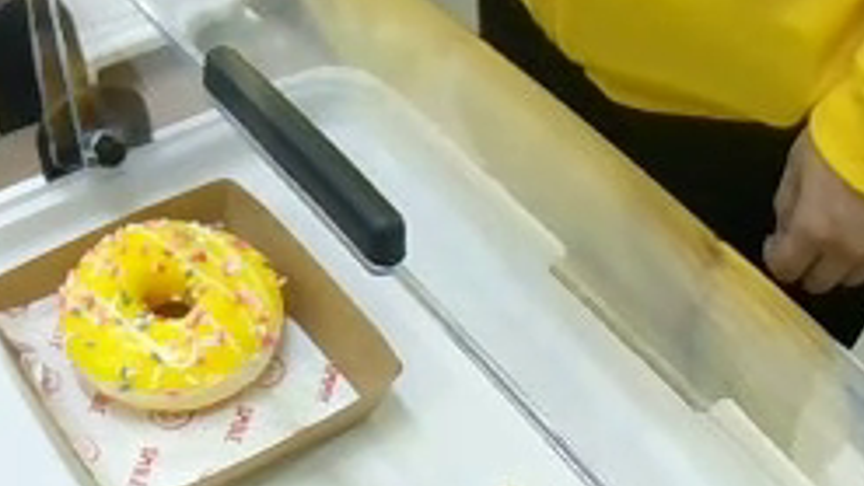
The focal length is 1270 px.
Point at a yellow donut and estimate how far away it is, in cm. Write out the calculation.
Pixel: (173, 305)
Opposite edges: (61, 316), (281, 316)
Apparent span = 281 - 61 = 220 px
Real span ~ 9.1 cm
Distance from the camera = focal length * real span / apparent span = 1270 * 9.1 / 220 = 52.5 cm
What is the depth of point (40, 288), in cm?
55.5
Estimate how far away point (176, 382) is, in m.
0.50
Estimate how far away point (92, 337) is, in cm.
50.9
